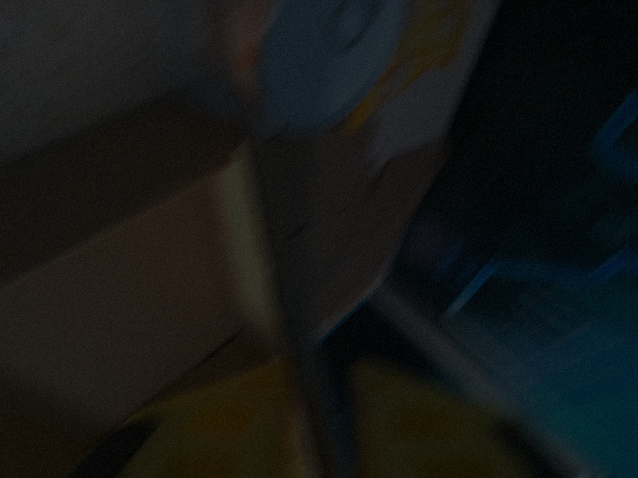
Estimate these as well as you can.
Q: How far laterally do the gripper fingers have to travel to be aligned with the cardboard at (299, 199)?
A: That's 2.2 cm to the left.
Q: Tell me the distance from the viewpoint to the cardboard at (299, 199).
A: The camera is 32.6 cm from the cardboard at (299, 199).
